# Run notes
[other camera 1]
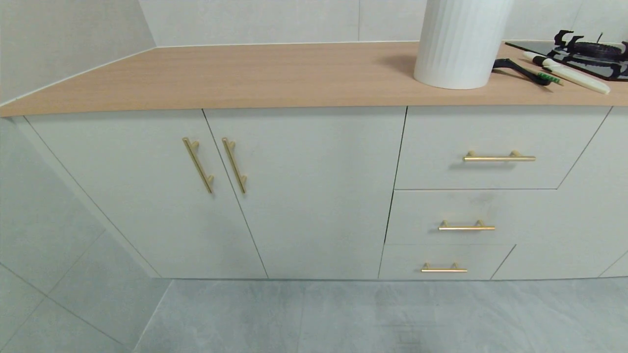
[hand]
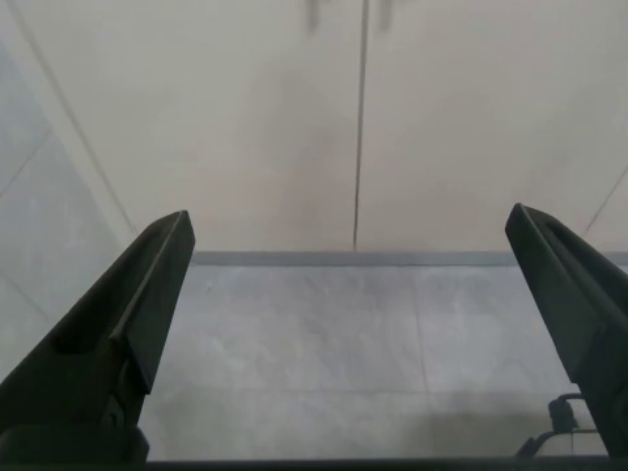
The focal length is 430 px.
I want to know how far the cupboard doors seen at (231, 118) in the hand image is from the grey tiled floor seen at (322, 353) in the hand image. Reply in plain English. The Euclidean distance from the cupboard doors seen at (231, 118) in the hand image to the grey tiled floor seen at (322, 353) in the hand image measures 42.0 centimeters.
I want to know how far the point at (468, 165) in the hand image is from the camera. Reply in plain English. Measured from the camera, the point at (468, 165) in the hand image is 62.6 centimeters away.
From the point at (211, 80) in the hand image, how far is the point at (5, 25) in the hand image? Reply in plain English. The segment joining the point at (211, 80) in the hand image and the point at (5, 25) in the hand image has a length of 22.3 centimeters.
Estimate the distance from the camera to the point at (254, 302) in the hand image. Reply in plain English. The distance from the camera to the point at (254, 302) in the hand image comes out to 80.6 centimeters.
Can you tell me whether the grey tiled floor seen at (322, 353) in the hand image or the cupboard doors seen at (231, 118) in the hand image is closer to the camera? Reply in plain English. Out of the grey tiled floor seen at (322, 353) in the hand image and the cupboard doors seen at (231, 118) in the hand image, closest to the camera is the cupboard doors.
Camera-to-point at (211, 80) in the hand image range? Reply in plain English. The estimated depth of the point at (211, 80) in the hand image from the camera is 52.4 centimeters.
